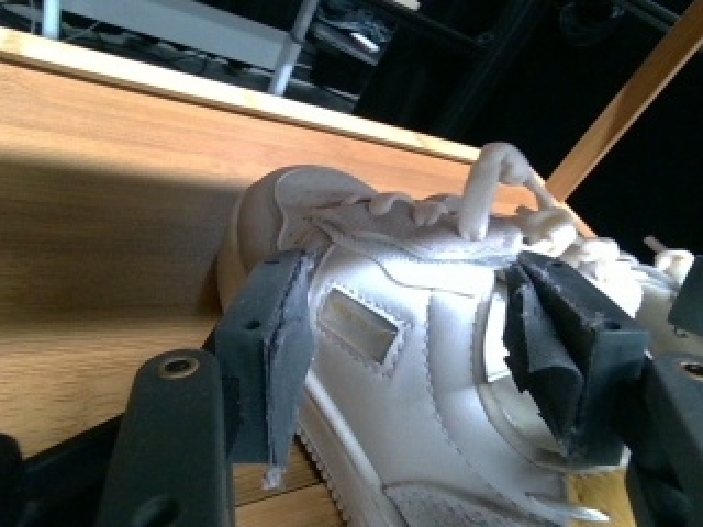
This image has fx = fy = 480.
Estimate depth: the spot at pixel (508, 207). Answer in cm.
approx. 32.9 centimetres
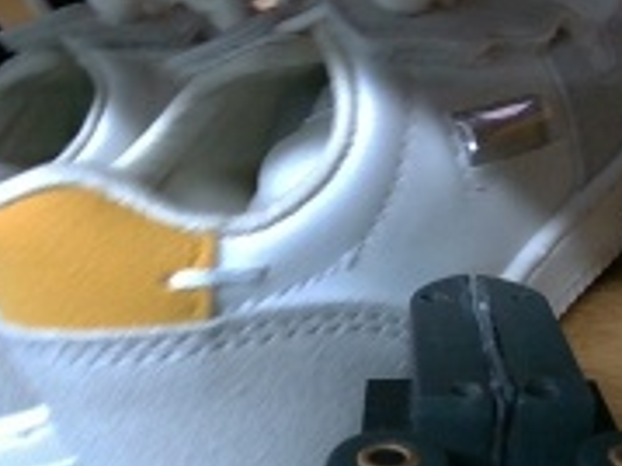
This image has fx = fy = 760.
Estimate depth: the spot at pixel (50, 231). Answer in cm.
approx. 10.8 centimetres
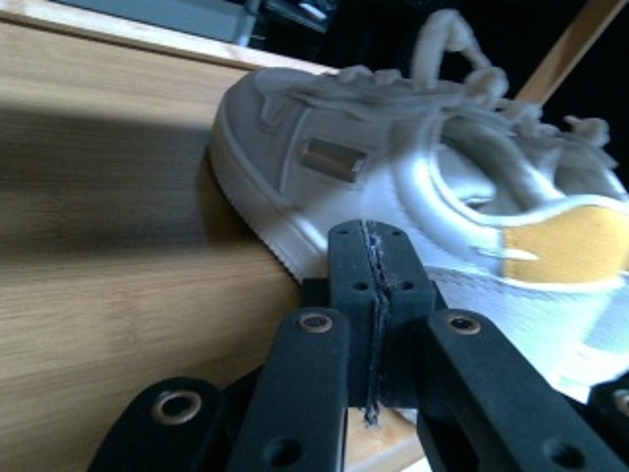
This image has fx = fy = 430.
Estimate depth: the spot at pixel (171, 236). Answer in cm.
approx. 13.7 centimetres
